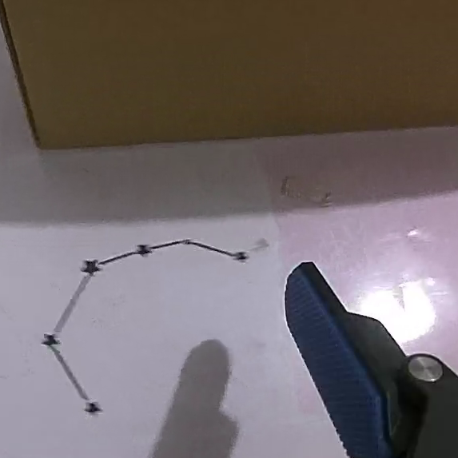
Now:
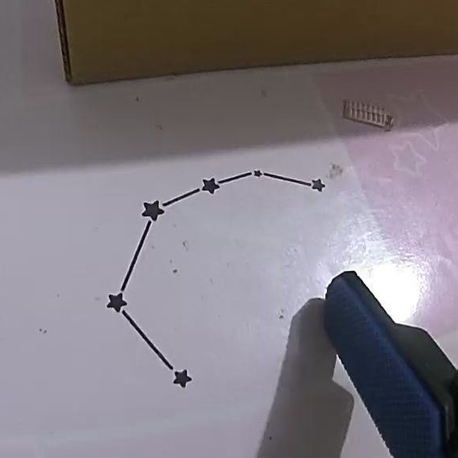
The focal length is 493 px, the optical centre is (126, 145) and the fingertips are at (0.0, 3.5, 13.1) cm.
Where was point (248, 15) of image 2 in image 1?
[190, 101]
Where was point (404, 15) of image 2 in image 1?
[351, 99]
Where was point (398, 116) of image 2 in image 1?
[337, 192]
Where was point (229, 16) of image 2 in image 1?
[172, 102]
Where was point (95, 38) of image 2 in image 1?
[56, 114]
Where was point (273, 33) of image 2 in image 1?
[217, 116]
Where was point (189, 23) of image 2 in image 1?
[137, 107]
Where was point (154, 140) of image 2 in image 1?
[102, 205]
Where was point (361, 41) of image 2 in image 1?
[309, 121]
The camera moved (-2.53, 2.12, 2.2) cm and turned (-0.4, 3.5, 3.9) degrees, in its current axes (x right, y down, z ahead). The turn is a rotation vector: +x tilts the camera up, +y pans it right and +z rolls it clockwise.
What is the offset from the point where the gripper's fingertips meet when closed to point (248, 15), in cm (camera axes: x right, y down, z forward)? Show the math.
In image 1: (190, 101)
Lens distortion: small
Corrected for the turn = (190, 101) rotated by (0.4, -3.5, -3.9) degrees = (156, 95)
Disparity in x = 156 − 248 = -92 px
Pixels from centre = 156 − 126 = 30 px
Depth = (focal length × move right − pixels from centre × move ahead) / disparity = (493 × (-2.53) − 30 × 2.2) / (-92) = (-1247.29 − 66) / (-92) = -1313.29 / (-92) = 14.3 cm
Right of the camera ≈ 3.7 cm
Down from the camera ≈ -4.0 cm
From the fingertips = (right, down, depth) − fingertips = (3.7, -4.0, 14.3) − (0.0, 3.5, 13.1) = (3.7, -7.5, 1.2) cm
Between the fingers? no
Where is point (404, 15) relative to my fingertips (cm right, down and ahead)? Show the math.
In image 1: (351, 99)
Lens distortion: too large to triangulate
Estimated depth ≈ 14.6 cm
Right of the camera ≈ 9.6 cm
Down from the camera ≈ -4.5 cm
From the fingertips = (right, down, depth) − fingertips = (9.6, -4.5, 14.6) − (0.0, 3.5, 13.1) = (9.6, -8.0, 1.5) cm
Between the fingers? no
